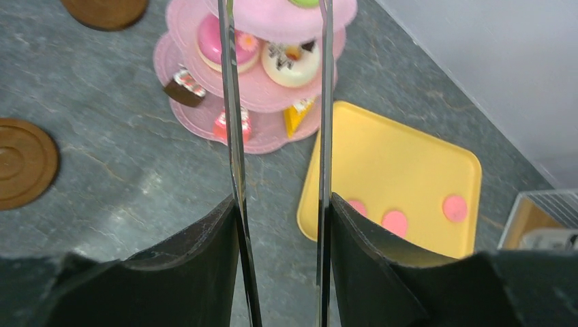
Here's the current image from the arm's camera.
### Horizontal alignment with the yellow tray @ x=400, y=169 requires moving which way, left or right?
Right, judging by the image.

